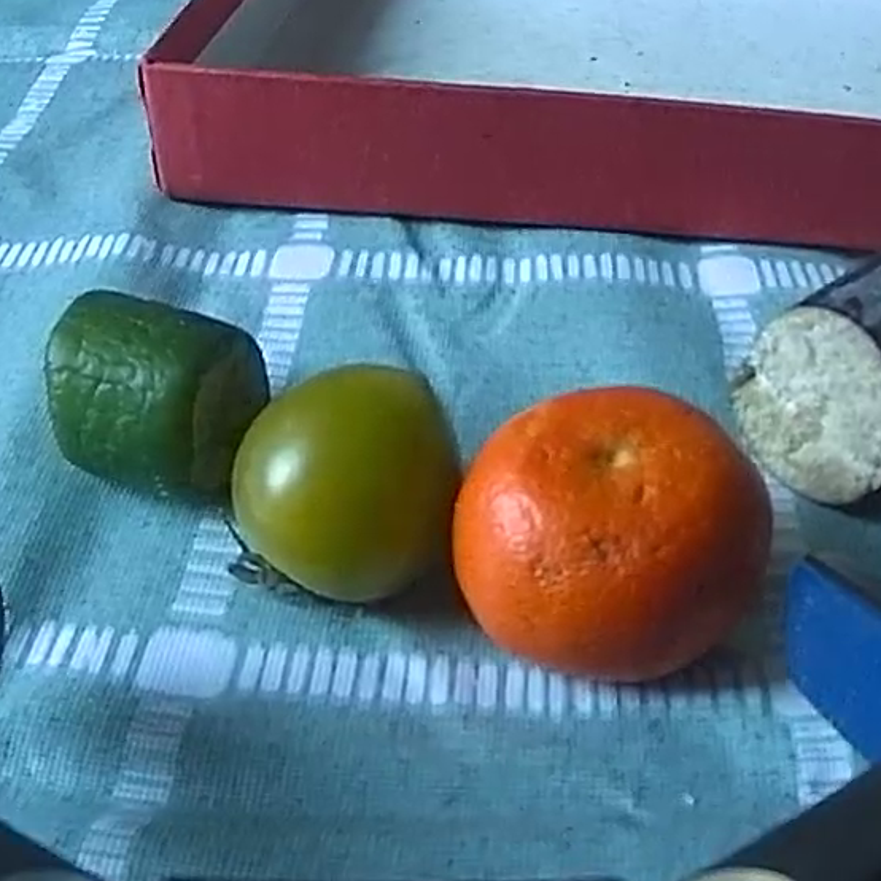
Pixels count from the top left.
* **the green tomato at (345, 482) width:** 3 cm
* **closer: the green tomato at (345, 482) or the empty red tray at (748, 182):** The green tomato
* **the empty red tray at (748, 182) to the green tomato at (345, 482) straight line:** 12 cm
